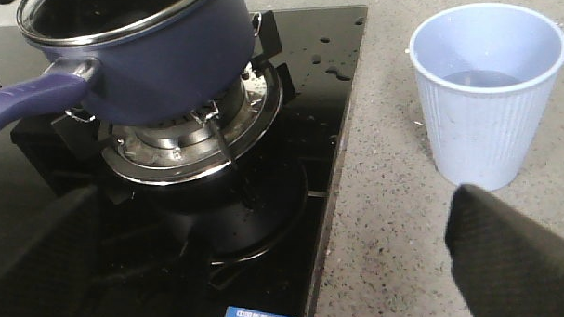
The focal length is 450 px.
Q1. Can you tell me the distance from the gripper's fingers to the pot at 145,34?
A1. around 0.209 m

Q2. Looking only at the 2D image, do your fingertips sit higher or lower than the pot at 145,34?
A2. lower

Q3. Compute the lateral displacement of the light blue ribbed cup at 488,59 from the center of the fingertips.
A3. right by 0.141 m

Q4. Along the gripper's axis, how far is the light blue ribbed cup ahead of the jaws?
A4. around 0.194 m

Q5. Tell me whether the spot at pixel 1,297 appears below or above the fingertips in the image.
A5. below

